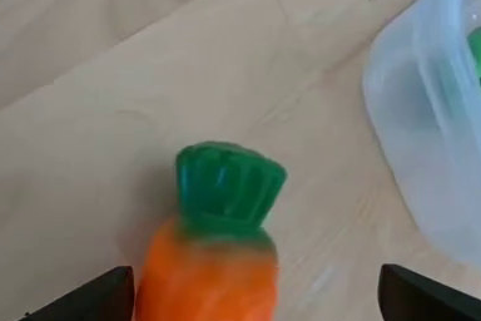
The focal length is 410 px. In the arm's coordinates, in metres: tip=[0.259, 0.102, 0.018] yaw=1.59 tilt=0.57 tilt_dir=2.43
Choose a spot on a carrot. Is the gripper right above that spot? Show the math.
Carrot: pixel (209, 275)
Spot straight below the gripper: (255, 280)
Gap right in the image ≈ -0.015 m
Gap up in the image ≈ 0.002 m
Image right, in the arm's axes = (cos(yaw), sin(yaw)) = (cos(1.59), sin(1.59)) = (-0.019, 1.000)
Image up, in the arm's axes = (-sin(yaw), cos(yaw)) = (-1.000, -0.019)
Move = gap right × image right + gap up × image up = -0.015 × (-0.019, 1.000) + 0.002 × (-1.000, -0.019) = (-0.002, -0.015) m
Target = tip + move = (0.259, 0.102) + (-0.002, -0.015) = (0.257, 0.087) m
Distance to move = √((-0.002)² + (-0.015)²) = 0.015 m
Lined up (within 0.02 m)? 0.015 < 0.02, so yes
